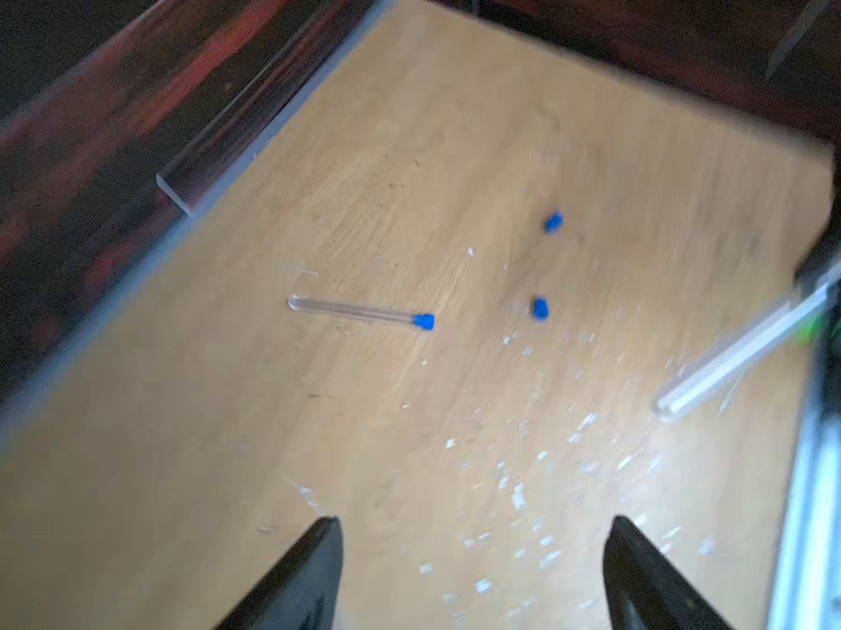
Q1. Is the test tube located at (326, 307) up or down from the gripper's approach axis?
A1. Down

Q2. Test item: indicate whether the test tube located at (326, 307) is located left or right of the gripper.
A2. Left

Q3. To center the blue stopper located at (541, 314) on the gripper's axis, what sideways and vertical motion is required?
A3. 8.6 cm right / 8.5 cm down

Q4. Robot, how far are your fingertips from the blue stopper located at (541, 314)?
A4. 33.5 cm

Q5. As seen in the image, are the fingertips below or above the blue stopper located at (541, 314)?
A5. Below

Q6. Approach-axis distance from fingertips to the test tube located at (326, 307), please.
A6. 31.1 cm

